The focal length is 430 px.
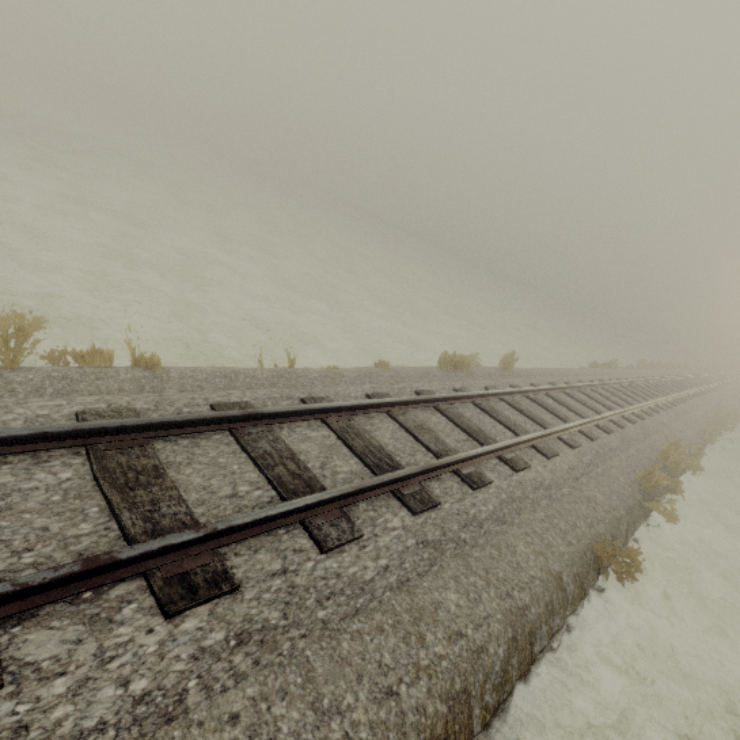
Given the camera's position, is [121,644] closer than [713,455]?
Yes

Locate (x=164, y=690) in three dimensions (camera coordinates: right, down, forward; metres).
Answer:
(-1.27, 2.00, 2.76)

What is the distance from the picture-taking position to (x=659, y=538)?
31.1 feet

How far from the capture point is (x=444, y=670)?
3.70 meters

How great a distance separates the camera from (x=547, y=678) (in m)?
5.00

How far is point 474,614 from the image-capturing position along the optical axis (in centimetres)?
432

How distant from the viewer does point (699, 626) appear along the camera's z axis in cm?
747

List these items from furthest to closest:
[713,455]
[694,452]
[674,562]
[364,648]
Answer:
[713,455] > [694,452] > [674,562] > [364,648]

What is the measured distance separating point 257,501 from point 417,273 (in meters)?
33.1

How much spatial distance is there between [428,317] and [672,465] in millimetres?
12987

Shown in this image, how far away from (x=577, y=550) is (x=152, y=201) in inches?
843

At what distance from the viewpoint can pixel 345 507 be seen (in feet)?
15.8

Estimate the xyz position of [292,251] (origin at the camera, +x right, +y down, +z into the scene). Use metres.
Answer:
(-4.06, -6.28, 23.31)

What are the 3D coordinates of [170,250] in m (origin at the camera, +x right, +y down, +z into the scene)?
(-6.71, -4.04, 15.01)

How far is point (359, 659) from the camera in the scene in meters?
3.48

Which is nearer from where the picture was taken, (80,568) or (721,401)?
(80,568)

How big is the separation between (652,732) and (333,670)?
4.74 m

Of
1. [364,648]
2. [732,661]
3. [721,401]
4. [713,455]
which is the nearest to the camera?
[364,648]

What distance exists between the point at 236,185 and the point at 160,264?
99.0 ft

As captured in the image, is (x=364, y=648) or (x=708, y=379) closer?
(x=364, y=648)

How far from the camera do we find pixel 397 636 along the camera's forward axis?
3.79 m

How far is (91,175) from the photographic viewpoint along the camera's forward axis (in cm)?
1940
